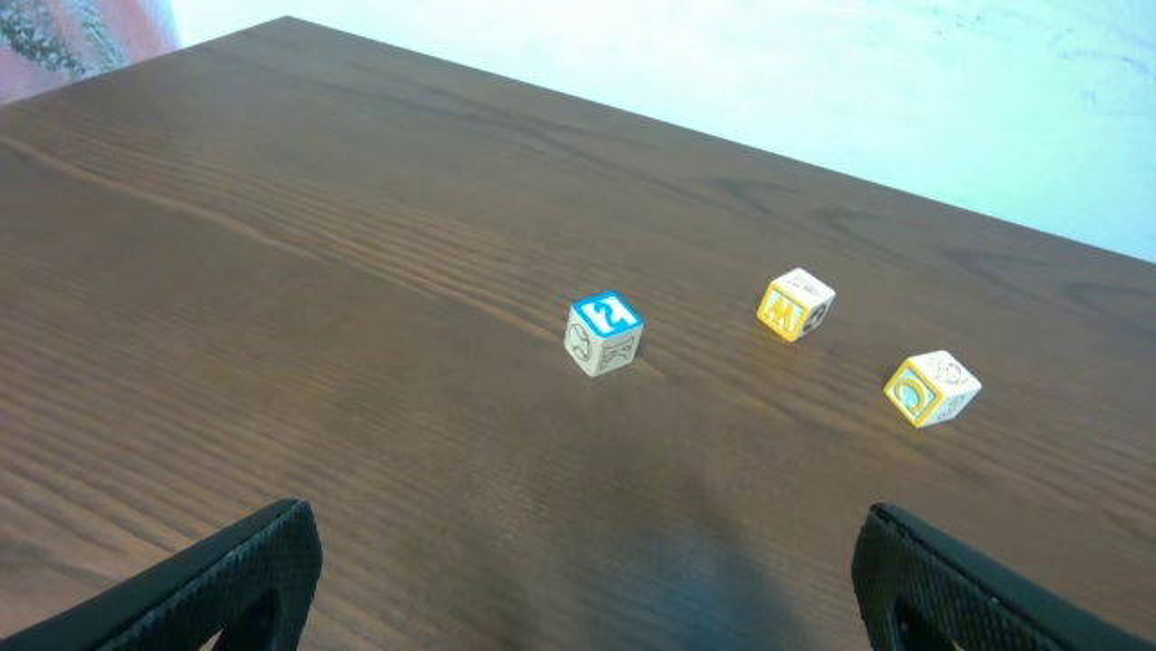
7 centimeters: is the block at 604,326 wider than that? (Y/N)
N
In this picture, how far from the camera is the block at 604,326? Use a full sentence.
In camera coordinates, the block at 604,326 has a depth of 303 millimeters.
